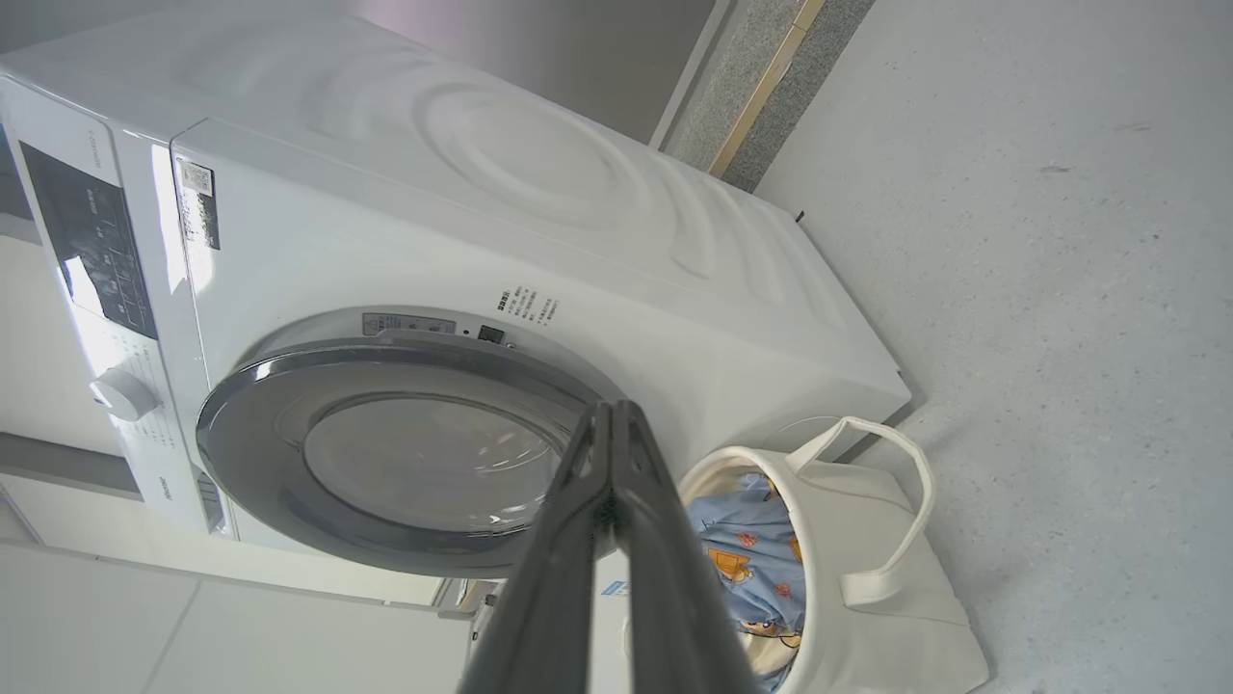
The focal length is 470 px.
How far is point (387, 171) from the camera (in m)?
0.386
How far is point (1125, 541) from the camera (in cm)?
33.2
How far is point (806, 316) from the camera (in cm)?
54.0
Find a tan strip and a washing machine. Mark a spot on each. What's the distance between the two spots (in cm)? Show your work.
Tan strip: at (790, 54), depth ≈ 86.0 cm
Washing machine: at (382, 263), depth ≈ 37.1 cm
Gap across the image ≈ 69.6 cm
Depth gap = 86.0 - 37.1 = 48.9 cm
Straight-line distance = sqrt(gap across the image^2 + depth gap^2) = sqrt(69.6^2 + 48.9^2) = 85.1 cm
